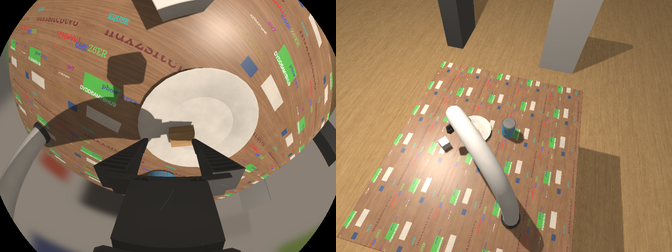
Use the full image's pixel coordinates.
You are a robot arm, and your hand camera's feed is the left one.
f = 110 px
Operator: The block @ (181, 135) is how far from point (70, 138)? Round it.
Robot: 29cm
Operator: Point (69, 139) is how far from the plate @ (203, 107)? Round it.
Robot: 34cm
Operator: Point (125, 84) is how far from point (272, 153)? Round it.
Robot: 39cm
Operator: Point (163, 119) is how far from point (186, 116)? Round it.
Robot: 3cm
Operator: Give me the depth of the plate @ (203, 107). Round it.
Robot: 15cm
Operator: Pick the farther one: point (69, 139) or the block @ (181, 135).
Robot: point (69, 139)
